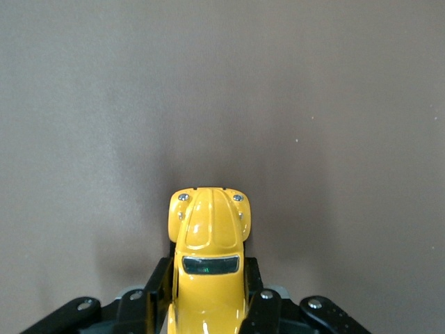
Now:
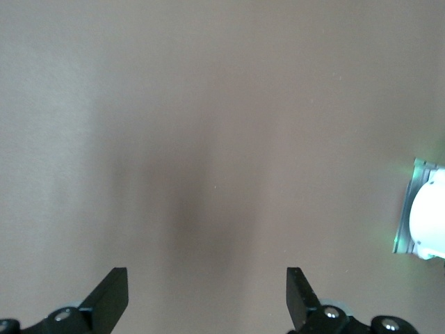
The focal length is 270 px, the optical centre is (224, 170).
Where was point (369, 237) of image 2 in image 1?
out of view
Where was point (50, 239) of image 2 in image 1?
[12, 308]
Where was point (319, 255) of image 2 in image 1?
out of view
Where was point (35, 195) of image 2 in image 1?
out of view
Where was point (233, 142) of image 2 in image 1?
[311, 43]
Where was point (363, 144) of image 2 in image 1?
out of view
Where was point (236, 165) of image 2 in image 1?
[328, 87]
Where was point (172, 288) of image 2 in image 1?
out of view
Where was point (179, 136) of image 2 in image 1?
[198, 57]
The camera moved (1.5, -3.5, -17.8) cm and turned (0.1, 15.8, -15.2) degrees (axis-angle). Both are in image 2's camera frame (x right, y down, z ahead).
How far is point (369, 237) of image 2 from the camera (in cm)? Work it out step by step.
Same point in image 1: out of view, so can't triangulate
Depth ≈ 49.2 cm
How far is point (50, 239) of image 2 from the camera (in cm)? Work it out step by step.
Same point in image 1: (12, 308)
Lens distortion: small
With the camera's turn undone = (12, 308) rotated by (-0.1, -15.8, 15.2) degrees = (-193, 264)
Parallax in x = -193 - 50 = -243 px
Pixels from centre = -193 - 224 = -417 px
Depth = (focal length × move right - pixels from centre × move ahead) / parallax = (270 × 1.5 - (-417) × (-17.8)) / (-243) = (405 - 7422.6) / (-243) = -7017.6 / (-243) = 28.9 cm
